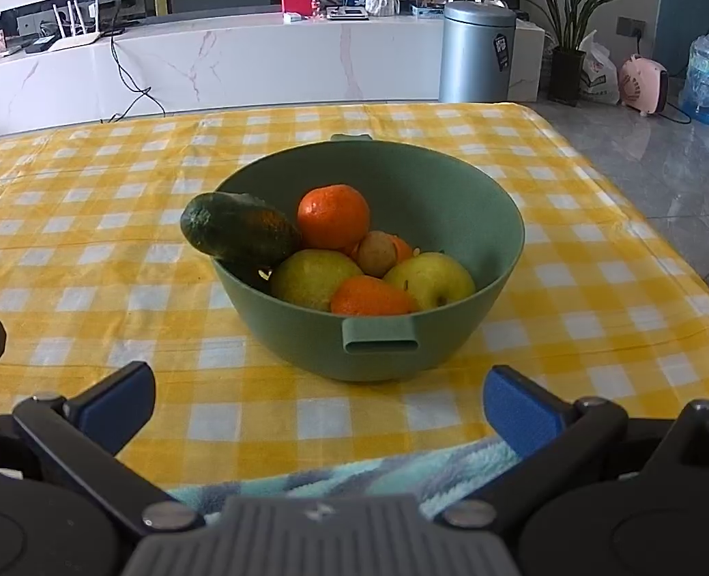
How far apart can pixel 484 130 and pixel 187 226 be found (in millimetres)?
479

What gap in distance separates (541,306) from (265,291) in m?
0.199

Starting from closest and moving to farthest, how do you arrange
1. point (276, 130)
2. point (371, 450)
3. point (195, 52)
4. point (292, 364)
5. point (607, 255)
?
point (371, 450) < point (292, 364) < point (607, 255) < point (276, 130) < point (195, 52)

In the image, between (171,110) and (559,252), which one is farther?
(171,110)

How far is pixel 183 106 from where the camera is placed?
1743mm

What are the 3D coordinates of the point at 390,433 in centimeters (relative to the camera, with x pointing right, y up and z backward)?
(2.1, -8.2, -28.0)

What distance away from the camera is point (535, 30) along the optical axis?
1.688 meters

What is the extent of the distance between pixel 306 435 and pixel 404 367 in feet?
0.218

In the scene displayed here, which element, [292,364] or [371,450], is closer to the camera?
[371,450]

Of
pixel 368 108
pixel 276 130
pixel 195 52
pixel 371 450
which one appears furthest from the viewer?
pixel 195 52

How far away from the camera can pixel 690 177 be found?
146.4 centimetres

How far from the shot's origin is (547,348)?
0.327 m

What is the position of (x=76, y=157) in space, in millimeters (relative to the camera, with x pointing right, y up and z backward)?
(-344, 157, -551)

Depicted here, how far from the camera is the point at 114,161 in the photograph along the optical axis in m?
0.540

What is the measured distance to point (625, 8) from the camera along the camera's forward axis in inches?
74.26

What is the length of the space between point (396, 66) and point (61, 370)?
5.686 feet

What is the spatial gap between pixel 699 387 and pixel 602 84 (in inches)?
79.00

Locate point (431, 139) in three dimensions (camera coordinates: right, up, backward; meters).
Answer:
(0.092, 0.173, -0.582)

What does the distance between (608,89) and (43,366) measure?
7.356 ft

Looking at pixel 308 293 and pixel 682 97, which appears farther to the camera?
pixel 682 97

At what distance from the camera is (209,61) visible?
165.6 cm

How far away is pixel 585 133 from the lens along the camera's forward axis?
1.691m

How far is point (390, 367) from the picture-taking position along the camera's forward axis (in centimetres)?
27.7
